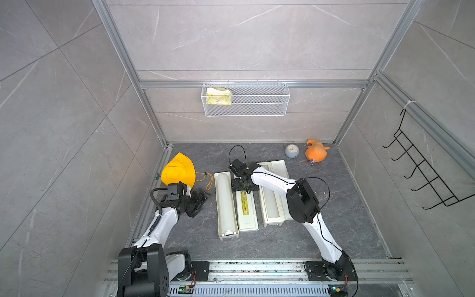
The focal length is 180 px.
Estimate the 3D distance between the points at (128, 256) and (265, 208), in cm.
57.6
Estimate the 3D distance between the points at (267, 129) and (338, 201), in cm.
58.9
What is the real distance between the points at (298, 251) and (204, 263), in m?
0.42
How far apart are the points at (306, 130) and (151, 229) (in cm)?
104.7
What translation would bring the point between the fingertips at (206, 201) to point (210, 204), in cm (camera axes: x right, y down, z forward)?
0.4, 3.5, 7.1
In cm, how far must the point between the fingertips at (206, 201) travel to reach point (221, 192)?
8.7
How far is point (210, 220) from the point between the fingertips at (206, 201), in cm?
10.4
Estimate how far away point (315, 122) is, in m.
1.16
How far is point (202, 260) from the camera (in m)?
0.78
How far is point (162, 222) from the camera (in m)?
0.53
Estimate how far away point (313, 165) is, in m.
1.10
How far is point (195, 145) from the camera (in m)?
1.22
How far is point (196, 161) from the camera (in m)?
1.13
